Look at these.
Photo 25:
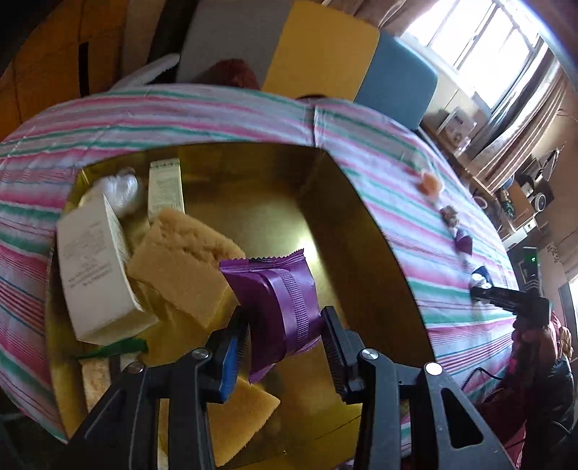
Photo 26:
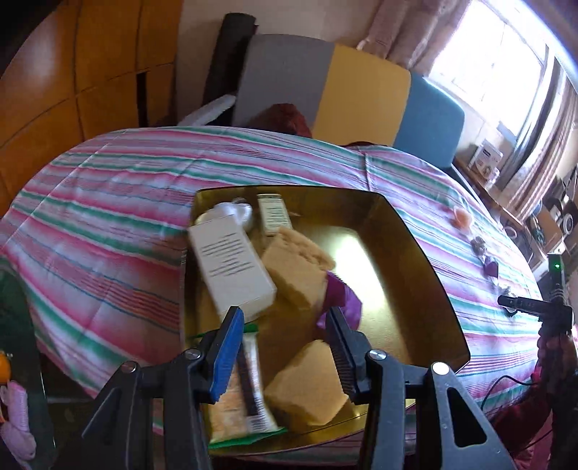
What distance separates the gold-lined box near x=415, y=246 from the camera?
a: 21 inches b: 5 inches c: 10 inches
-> c
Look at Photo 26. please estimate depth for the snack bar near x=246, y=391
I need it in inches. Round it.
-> 6 inches.
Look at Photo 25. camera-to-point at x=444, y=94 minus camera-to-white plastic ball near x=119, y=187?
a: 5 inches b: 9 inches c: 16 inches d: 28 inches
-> d
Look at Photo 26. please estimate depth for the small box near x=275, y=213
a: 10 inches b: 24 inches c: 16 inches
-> a
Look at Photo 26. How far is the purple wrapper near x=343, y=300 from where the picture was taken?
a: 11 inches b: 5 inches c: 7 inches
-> c
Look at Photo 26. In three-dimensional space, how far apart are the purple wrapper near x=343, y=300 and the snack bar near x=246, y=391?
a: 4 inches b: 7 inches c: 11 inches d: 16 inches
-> a
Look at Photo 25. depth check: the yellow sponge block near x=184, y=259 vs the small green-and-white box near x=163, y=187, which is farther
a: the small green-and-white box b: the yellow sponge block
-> a
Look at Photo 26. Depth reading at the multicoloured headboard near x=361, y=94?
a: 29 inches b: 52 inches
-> a
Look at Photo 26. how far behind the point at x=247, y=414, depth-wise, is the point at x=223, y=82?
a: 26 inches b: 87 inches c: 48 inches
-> a
